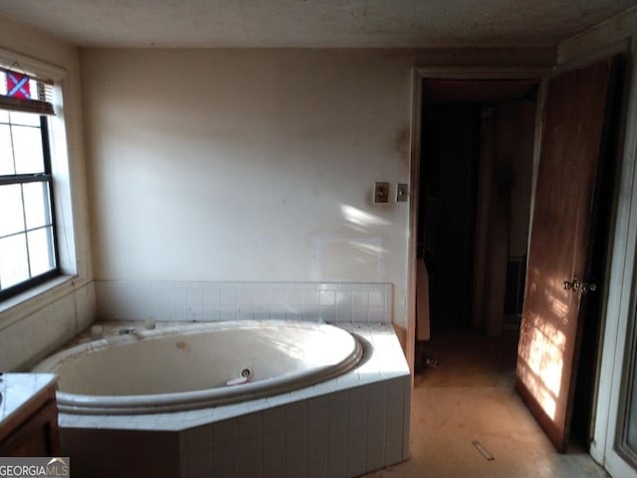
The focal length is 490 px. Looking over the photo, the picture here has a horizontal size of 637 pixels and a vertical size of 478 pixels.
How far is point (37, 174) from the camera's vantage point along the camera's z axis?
2728 millimetres

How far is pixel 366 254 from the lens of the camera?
10.3 ft

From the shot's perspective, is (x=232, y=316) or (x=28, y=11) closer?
(x=28, y=11)

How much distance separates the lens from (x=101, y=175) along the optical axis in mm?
3097

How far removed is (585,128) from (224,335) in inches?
90.8

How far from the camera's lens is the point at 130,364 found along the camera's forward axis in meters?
2.82

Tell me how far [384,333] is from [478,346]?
4.52 ft

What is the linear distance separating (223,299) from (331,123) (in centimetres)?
133

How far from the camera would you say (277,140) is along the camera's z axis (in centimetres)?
304

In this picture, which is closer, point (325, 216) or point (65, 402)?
point (65, 402)

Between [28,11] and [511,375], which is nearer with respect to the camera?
[28,11]

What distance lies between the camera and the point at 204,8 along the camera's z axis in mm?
2178

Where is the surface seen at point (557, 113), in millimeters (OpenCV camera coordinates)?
(1317, -693, 2691)

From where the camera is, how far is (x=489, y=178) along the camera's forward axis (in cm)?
417

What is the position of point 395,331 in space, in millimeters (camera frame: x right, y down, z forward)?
(491, 591, 3118)

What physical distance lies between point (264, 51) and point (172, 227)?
48.9 inches

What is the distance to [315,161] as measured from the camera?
10.0 feet

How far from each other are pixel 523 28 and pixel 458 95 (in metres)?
0.92

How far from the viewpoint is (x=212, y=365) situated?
9.90ft

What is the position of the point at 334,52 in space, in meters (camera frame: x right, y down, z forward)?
(0.09, -1.12, 2.95)

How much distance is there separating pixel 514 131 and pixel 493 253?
1.03 meters
